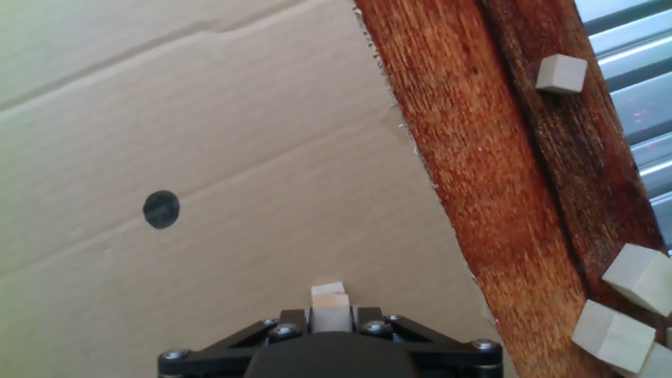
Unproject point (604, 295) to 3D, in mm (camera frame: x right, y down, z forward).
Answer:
(179, 75, 321)

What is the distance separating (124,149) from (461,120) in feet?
0.68

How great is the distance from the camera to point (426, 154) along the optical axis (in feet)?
1.00

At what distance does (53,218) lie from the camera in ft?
0.91

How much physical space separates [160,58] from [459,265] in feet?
0.73

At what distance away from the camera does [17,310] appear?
27.8cm

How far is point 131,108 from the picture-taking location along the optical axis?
0.28 m

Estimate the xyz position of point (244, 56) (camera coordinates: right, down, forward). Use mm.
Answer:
(-57, -77, 284)

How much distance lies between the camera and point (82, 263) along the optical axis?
281mm

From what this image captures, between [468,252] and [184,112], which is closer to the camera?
[184,112]

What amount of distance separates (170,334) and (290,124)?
0.479 feet

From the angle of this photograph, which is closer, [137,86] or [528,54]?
[137,86]

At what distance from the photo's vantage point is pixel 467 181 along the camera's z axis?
308 millimetres

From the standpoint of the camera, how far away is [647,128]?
31.9 cm

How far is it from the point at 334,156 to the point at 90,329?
17.8 centimetres

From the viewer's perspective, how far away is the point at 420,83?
303 mm

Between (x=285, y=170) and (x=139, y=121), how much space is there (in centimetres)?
9.0

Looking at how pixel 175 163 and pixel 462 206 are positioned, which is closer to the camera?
pixel 175 163

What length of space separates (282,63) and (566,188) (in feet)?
0.66

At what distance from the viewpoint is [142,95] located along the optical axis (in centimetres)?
28.0

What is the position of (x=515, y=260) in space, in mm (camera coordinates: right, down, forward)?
(116, 50, 314)
